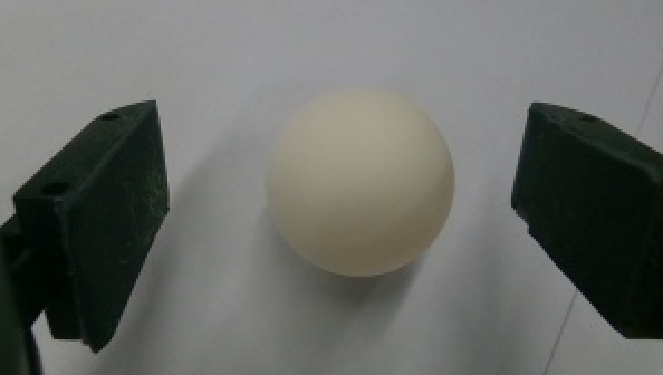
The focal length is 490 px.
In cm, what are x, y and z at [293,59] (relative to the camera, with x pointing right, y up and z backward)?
(-1.1, 3.7, -13.7)

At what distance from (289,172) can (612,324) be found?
0.061 meters

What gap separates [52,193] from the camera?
0.071m

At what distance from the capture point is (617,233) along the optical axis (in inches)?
3.21

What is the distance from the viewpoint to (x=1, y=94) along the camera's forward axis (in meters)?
0.115

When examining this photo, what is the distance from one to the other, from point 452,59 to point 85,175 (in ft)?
0.370

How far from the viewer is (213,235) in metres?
0.114

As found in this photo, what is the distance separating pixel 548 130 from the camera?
0.098 m

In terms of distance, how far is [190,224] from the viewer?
0.373 feet

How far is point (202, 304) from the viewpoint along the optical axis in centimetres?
10.8

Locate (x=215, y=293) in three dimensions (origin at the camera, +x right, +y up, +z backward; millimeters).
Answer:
(-26, -24, -109)

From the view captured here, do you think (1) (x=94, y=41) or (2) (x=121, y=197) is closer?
(2) (x=121, y=197)

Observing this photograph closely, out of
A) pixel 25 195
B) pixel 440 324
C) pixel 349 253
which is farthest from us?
pixel 440 324

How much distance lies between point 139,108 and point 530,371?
107mm

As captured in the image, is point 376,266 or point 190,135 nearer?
point 376,266

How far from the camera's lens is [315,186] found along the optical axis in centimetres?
8.8

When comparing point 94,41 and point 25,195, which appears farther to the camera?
point 94,41

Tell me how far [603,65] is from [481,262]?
0.086 m

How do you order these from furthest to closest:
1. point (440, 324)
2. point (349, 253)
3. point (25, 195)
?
point (440, 324)
point (349, 253)
point (25, 195)

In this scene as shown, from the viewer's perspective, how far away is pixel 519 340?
120 millimetres

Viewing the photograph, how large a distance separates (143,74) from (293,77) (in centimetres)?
4.0

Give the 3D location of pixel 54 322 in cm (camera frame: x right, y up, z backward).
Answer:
(-4.4, -2.1, -7.5)

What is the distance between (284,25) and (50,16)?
2.52 inches
